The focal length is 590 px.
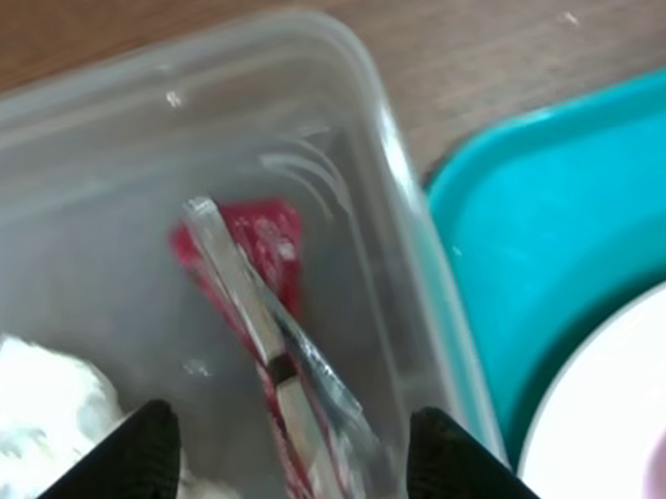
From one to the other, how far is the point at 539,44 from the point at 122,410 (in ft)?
0.739

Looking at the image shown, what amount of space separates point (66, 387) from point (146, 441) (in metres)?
0.163

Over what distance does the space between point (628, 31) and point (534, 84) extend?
38mm

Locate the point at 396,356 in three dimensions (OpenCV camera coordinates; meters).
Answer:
(0.024, 0.041, 0.233)

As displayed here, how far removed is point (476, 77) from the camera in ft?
0.748

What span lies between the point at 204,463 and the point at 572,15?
23.0 centimetres

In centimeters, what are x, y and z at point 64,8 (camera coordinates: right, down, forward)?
(-11.6, -10.4, 24.3)

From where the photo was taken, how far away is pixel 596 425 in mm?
216

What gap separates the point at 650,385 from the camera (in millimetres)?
214

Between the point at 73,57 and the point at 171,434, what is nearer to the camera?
the point at 171,434

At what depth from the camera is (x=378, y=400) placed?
23.6 cm

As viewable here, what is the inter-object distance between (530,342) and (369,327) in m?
0.062

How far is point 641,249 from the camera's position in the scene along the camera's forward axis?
8.92 inches

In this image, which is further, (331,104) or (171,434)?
(331,104)

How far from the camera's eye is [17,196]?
0.243 m

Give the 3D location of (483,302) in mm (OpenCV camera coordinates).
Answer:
(58, 20, 234)

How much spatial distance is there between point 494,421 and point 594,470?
1.45 inches

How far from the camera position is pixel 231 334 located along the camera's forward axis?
0.791 feet

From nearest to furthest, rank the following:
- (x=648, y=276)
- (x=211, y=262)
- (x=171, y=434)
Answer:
(x=171, y=434) → (x=211, y=262) → (x=648, y=276)

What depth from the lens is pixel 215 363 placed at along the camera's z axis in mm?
243

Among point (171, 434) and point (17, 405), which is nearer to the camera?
point (171, 434)

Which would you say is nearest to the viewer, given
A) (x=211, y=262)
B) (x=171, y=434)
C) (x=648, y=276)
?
(x=171, y=434)

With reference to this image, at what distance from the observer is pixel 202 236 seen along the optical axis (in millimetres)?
204
